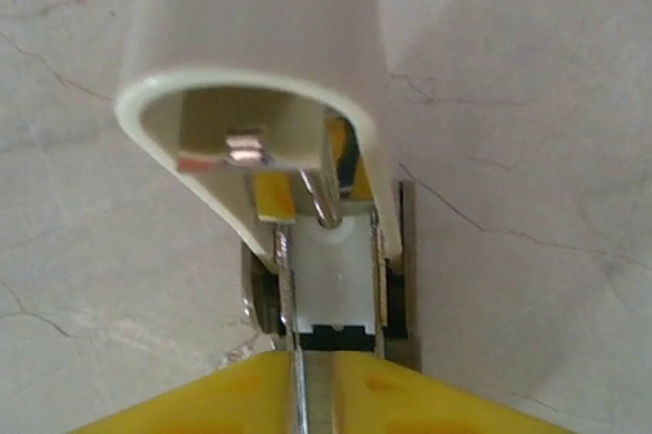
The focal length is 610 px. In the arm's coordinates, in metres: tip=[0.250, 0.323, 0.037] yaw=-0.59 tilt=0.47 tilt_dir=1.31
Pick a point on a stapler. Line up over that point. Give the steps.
Stapler: at (254, 16)
Going straight down, the gripper lands at: (311, 379)
Error right in the image ~ 0.004 m
Error up in the image ~ 0.046 m
Image right, in the arm's axes = (cos(yaw), sin(yaw)) = (cos(-0.59), sin(-0.59)) = (0.831, -0.556)
Image up, in the arm's axes = (-sin(yaw), cos(yaw)) = (0.556, 0.831)
Move = error right * image right + error up * image up = 0.004 * (0.831, -0.556) + 0.046 * (0.556, 0.831) = (0.029, 0.036) m
New position = tip + move = (0.250, 0.323) + (0.029, 0.036) = (0.279, 0.359) m
Distance to move = sqrt(0.029**2 + 0.036**2) = 0.046 m
Lined up before moving (within 0.02 m)? 0.046 >= 0.02, so no
